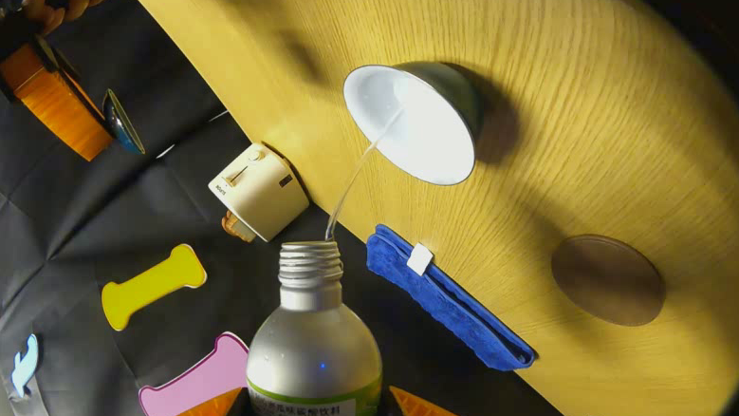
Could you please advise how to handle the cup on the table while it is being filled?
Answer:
Keep it steady and upright, and avoid overfilling it.
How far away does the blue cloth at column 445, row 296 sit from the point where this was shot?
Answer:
35.6 cm
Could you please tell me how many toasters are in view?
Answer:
One
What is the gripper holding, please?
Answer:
A silver metal bottle
